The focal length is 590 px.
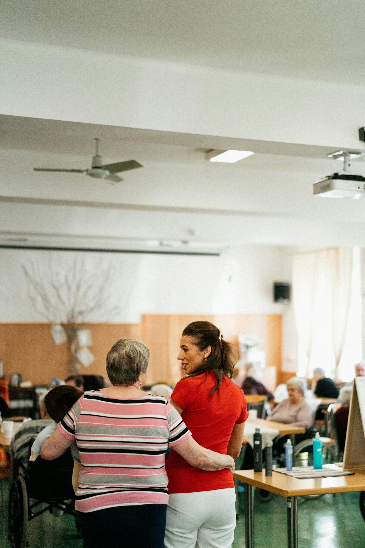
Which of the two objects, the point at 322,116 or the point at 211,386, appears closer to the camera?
the point at 211,386

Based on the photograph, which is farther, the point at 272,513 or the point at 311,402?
the point at 311,402

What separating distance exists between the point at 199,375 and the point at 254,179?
16.7 feet

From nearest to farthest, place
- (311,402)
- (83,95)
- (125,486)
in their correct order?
(125,486), (83,95), (311,402)

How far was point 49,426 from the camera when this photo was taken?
309 centimetres

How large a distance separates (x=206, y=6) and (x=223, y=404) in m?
2.24

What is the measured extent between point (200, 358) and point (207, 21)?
6.89 ft

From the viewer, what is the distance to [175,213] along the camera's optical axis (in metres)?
9.12

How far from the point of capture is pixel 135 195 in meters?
6.78

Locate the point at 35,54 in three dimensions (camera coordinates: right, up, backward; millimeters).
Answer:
(-971, 1451, -3869)

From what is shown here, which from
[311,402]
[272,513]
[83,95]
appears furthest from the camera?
[311,402]

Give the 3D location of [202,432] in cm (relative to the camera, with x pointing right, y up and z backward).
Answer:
(9, -68, -251)

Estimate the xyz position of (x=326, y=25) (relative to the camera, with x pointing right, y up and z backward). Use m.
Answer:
(0.88, 1.51, -3.57)

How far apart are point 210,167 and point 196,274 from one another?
261 inches

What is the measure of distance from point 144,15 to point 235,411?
2.34 m

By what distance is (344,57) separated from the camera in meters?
4.02

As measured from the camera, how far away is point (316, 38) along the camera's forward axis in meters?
3.74

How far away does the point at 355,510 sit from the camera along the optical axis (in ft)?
19.0

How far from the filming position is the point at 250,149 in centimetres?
463

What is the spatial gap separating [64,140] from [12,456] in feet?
10.4

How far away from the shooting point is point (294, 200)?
24.6ft

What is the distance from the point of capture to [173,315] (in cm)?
1320

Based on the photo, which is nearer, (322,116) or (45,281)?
(322,116)
